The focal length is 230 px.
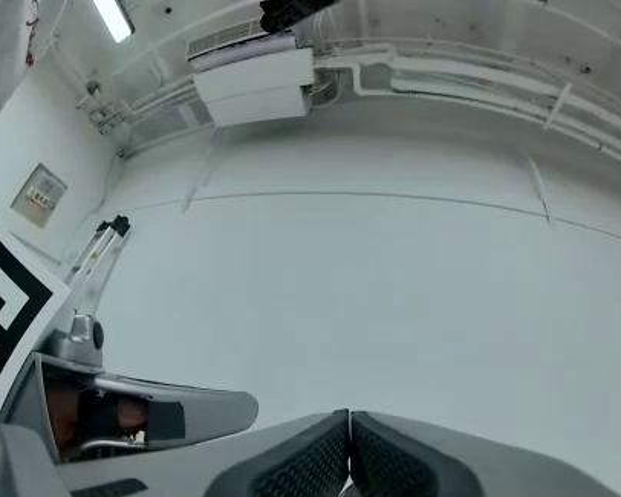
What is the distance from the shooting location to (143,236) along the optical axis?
1.700 meters

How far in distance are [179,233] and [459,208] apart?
71.79 inches

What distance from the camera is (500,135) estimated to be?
4.872 ft

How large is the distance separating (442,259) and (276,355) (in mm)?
943

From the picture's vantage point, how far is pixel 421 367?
0.797m

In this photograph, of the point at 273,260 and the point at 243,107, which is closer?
the point at 273,260

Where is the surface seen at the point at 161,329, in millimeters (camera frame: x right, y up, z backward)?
(-886, -433, -1207)

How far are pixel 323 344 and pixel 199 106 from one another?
2414 millimetres

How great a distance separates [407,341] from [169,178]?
230.7 centimetres

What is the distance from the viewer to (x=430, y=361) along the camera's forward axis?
80.2 cm

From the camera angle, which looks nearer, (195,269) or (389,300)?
(389,300)

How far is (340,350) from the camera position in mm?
923

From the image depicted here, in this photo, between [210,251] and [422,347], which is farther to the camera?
[210,251]

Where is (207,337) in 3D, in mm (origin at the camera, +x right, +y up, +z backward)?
(-548, -438, -1112)

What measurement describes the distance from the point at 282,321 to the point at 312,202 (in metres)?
0.741

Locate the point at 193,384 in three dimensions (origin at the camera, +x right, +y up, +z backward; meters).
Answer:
(-0.610, -0.646, -0.988)

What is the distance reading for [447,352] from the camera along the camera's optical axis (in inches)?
31.58

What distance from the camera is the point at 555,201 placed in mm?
1064

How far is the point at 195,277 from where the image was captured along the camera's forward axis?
133.7cm

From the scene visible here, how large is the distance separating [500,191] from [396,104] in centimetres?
121.8

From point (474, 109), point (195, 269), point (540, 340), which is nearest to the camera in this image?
point (540, 340)

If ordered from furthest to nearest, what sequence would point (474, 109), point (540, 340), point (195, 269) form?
1. point (474, 109)
2. point (195, 269)
3. point (540, 340)

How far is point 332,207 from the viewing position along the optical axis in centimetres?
137.6
